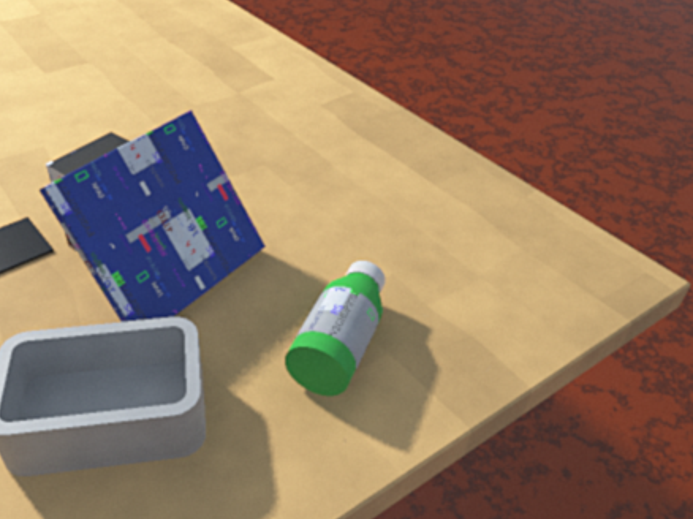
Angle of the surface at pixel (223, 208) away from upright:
36°
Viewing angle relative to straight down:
49°
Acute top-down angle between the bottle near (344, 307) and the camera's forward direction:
18°
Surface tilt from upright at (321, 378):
0°
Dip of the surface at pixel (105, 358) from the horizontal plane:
90°
